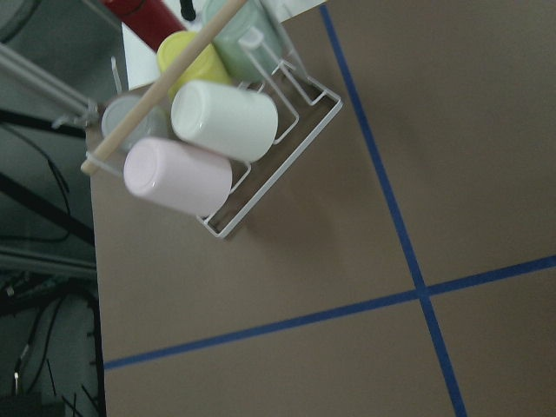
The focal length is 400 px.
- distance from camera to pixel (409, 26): 51 centimeters.
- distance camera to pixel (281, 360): 44 centimeters.
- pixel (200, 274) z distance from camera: 51 centimeters.
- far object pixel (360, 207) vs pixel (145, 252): Pixel (145, 252).
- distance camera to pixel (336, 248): 46 centimeters.
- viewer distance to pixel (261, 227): 50 centimeters.
